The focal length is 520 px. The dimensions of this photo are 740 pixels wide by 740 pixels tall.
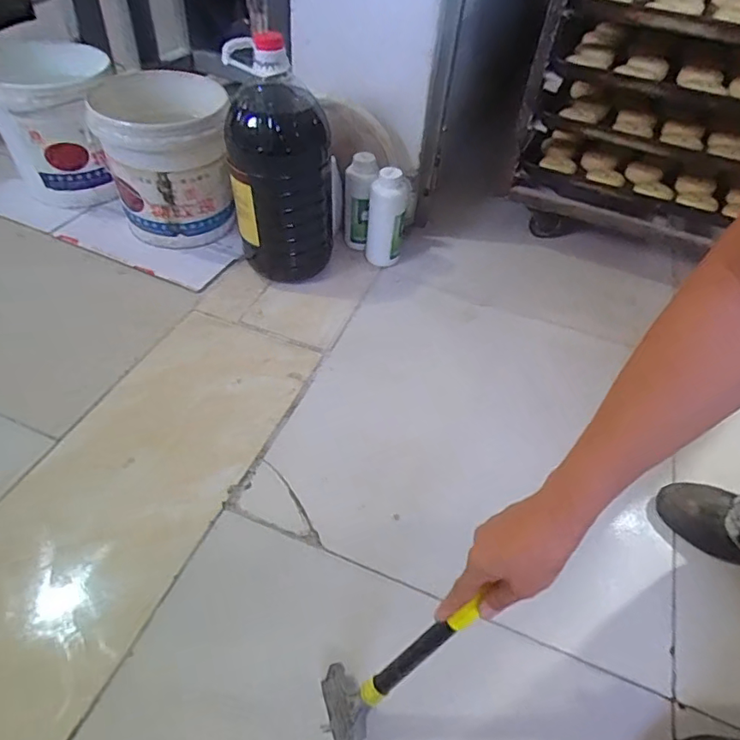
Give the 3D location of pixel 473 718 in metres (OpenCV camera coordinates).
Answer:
(0.114, 0.385, 0.573)

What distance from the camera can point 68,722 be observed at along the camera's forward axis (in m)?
0.556

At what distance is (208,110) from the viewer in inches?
43.57

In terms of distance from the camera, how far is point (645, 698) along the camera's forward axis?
0.594 metres

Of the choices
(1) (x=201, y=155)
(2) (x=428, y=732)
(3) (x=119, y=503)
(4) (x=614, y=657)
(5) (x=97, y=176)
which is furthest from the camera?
(5) (x=97, y=176)

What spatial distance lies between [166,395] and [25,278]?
40.5cm

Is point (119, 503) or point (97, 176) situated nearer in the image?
point (119, 503)

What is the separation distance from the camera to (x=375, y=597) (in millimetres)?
654

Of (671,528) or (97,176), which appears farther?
(97,176)

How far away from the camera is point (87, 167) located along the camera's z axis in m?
1.072

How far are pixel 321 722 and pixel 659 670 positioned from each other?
1.326 feet

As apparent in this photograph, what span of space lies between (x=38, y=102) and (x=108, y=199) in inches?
9.23

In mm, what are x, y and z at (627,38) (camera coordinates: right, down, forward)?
(513, -661, 1033)

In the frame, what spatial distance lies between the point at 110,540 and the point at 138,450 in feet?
0.483

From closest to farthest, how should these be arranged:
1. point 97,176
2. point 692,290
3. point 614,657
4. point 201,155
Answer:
1. point 692,290
2. point 614,657
3. point 201,155
4. point 97,176

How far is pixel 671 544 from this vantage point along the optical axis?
2.382 feet

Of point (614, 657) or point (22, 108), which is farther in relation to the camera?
point (22, 108)

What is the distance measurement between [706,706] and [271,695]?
49.6 centimetres

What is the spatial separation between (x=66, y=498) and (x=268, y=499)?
0.265 meters

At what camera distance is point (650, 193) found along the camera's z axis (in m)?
1.036

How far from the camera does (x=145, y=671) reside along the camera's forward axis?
1.910ft

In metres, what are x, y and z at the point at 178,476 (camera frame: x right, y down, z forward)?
(-0.275, 0.153, 0.746)

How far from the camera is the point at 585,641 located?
63.4 centimetres
